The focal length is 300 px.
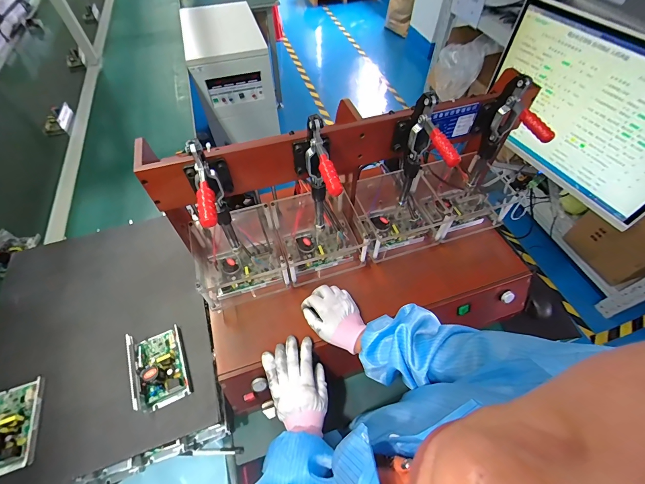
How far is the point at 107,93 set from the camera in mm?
1262

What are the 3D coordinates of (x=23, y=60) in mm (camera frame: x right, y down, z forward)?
(-1564, -950, 1598)

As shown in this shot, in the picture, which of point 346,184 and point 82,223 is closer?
point 346,184

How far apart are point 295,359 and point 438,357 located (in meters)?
0.237

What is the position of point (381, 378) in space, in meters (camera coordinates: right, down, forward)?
(0.097, 0.223, 0.500)

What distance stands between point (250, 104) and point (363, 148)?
1311 mm

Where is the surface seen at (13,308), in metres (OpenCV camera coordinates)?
(-0.609, 0.131, 0.602)

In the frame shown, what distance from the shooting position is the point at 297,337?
55.9cm

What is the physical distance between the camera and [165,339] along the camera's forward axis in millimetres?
571

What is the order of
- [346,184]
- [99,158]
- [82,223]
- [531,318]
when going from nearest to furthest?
[346,184] < [531,318] < [82,223] < [99,158]

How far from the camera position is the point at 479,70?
142.8cm

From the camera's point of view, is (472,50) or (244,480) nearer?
(244,480)

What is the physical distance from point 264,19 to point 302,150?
1.844 m

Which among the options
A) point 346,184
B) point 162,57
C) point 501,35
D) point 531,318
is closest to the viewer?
point 346,184

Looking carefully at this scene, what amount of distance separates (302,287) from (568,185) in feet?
2.026

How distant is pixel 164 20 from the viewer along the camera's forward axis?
1611 mm

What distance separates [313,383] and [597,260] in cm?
159.5

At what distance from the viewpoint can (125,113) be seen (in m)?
1.201

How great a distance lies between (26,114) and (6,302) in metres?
1.347

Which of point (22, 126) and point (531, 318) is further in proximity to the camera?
point (22, 126)

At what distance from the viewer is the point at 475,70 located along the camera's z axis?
1389 mm

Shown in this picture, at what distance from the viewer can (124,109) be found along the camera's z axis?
3.964ft

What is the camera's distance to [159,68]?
1357 mm
